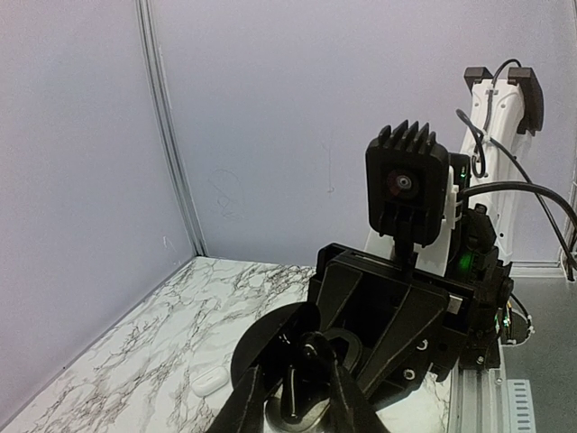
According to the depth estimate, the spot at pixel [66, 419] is 0.362 meters from the camera.
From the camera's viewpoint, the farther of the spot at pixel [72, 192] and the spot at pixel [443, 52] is the spot at pixel [72, 192].
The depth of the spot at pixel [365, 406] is 0.066 meters.
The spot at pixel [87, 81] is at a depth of 0.558 meters.
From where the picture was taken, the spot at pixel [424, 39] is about 0.479 meters away.
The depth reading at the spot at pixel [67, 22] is 0.467 meters.
